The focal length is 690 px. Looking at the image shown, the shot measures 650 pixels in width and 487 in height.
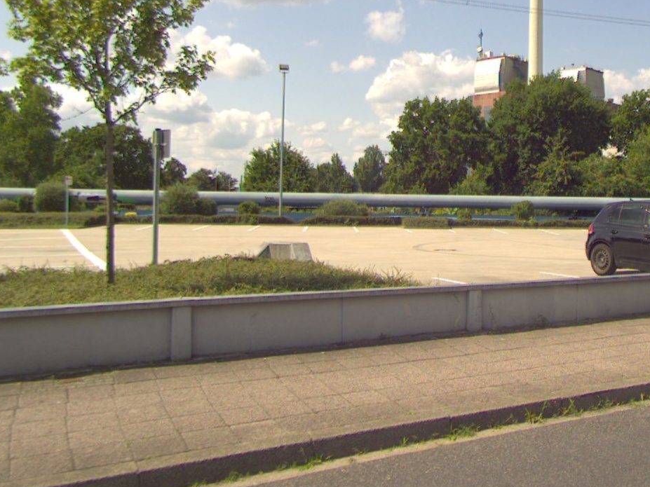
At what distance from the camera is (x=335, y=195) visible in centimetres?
3913

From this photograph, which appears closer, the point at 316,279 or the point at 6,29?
the point at 316,279

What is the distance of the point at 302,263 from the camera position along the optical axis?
7235 millimetres

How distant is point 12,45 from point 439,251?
9864 millimetres

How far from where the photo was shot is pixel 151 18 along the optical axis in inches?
309

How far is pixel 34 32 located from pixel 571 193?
152ft

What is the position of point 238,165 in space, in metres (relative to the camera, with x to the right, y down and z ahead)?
(-8.45, -7.58, 70.65)

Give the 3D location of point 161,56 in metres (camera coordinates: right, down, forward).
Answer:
(-1.70, -1.91, 7.50)

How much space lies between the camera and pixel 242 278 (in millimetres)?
6428

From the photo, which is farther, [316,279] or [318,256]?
[318,256]

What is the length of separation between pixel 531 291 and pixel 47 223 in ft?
67.3

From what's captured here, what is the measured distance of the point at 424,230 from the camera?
22968mm

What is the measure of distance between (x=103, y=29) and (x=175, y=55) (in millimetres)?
723

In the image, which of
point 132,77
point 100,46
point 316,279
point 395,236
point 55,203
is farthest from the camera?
point 55,203

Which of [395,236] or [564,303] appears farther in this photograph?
[395,236]

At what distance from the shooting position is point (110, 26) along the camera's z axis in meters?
6.94

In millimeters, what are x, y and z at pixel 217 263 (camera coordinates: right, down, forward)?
(-1006, 181, 6911)

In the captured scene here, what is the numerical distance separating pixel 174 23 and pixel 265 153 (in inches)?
2496

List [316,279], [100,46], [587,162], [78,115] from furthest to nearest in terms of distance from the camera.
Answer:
[78,115], [587,162], [100,46], [316,279]

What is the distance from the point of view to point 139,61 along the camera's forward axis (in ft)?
24.3

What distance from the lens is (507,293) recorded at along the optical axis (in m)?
7.57

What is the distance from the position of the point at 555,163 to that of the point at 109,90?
160ft

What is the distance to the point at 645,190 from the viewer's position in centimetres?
4807
